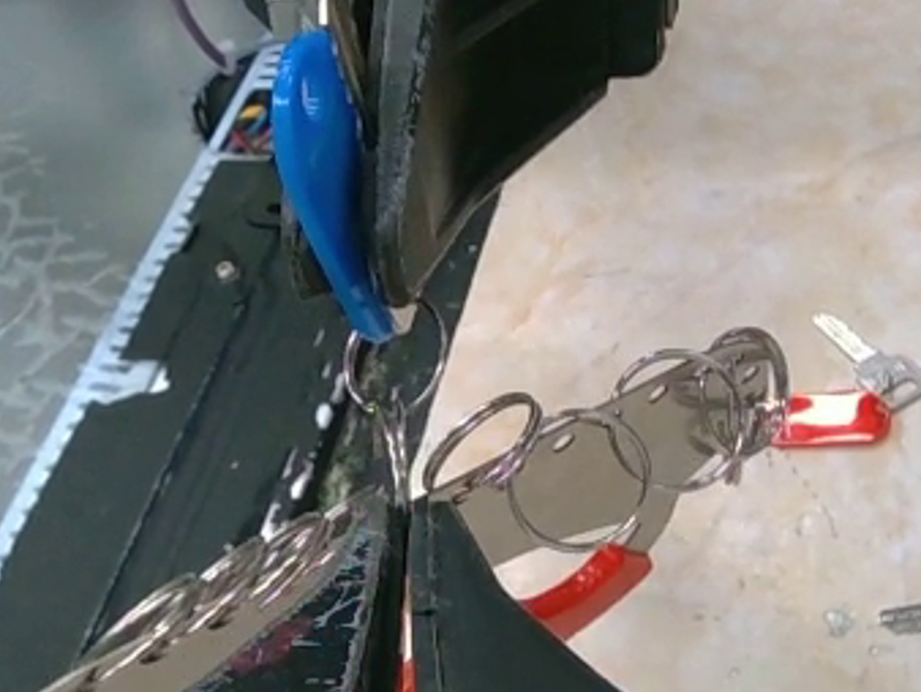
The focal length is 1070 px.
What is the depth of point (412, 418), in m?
0.45
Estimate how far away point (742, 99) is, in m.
0.51
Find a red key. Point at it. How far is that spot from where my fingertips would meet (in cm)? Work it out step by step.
Where the fingertips would meet: pixel (416, 524), depth ≈ 14.9 cm
Red key: pixel (840, 418), depth ≈ 39.6 cm
Forward = object depth − fingertip depth = 39.6 − 14.9 = 24.7 cm
Right of the fingertips ≈ 15.1 cm
Down from the fingertips ≈ -0.6 cm
Straight-line distance = √(forward² + right² + down²) = √(24.7² + 15.1² + (-0.6)²) = 29.0 cm
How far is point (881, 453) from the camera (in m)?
0.39
